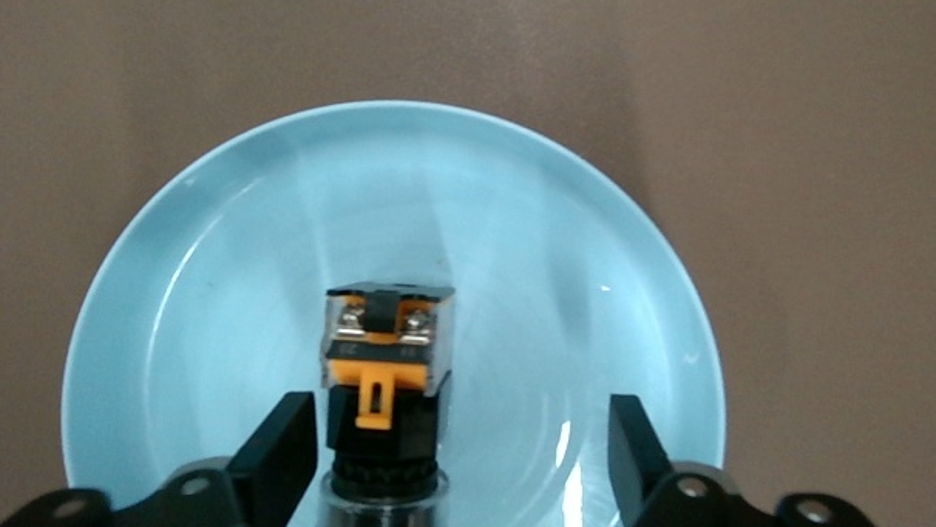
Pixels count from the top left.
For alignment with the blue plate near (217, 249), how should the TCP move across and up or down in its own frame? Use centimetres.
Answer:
left 7.3 centimeters, up 4.9 centimeters
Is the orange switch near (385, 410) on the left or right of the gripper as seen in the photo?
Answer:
left
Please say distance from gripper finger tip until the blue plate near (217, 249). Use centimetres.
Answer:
8.9 centimeters
